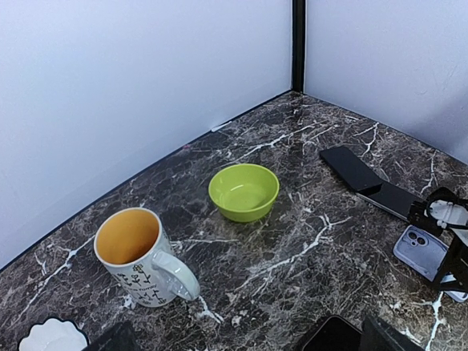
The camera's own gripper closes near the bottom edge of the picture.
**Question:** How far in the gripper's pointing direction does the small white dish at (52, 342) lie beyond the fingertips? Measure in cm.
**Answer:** 11.5 centimeters

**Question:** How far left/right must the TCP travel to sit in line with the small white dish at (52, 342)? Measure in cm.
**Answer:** 27.9 centimeters to the left

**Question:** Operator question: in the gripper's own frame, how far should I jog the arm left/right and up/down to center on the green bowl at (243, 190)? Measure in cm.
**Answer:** 0.4 centimeters to the left, then 10.5 centimeters down

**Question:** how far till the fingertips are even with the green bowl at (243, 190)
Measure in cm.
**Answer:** 38.7 centimeters

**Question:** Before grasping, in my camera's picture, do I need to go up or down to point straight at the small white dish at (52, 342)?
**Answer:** down

